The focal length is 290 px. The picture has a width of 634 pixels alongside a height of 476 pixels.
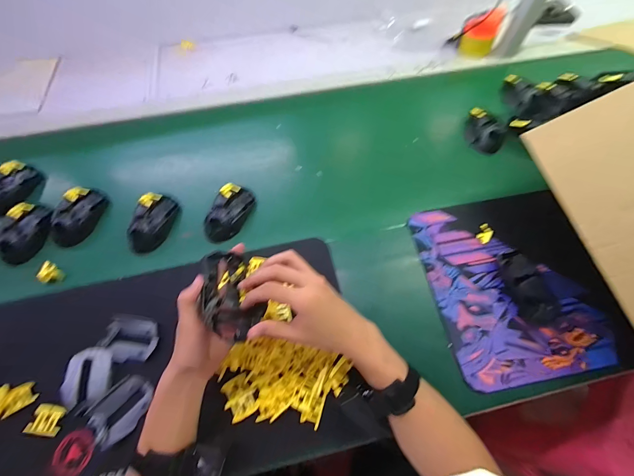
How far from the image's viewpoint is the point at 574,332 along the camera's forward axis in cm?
45.8

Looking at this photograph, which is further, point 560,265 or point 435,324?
point 560,265

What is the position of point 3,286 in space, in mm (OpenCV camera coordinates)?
(-556, 86, 523)

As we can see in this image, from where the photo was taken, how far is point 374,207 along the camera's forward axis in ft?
2.450

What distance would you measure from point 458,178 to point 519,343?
0.380 metres

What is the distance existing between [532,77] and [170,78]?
99.3 centimetres

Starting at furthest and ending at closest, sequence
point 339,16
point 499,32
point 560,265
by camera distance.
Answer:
point 339,16, point 499,32, point 560,265

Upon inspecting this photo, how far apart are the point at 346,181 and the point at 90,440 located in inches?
25.75

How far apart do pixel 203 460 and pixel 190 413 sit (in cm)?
5.3

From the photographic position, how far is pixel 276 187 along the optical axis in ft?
2.225

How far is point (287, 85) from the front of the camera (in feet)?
2.593

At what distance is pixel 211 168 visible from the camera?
655 mm

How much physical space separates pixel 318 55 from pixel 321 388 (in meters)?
0.927

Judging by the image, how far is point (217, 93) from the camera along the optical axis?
75.1 centimetres

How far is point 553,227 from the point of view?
1.819 feet

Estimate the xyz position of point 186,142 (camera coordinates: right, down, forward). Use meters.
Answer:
(-0.292, -0.212, 0.657)

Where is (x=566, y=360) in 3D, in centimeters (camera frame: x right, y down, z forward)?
(37.2, 18.3, 44.0)

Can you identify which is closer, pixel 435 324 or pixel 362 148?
pixel 435 324

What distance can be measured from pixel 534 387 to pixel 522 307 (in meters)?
0.115

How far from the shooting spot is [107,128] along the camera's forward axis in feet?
2.029

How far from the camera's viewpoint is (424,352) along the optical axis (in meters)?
0.435

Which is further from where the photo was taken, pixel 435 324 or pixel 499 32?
pixel 499 32

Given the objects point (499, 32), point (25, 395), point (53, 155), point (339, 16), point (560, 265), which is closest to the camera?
point (25, 395)
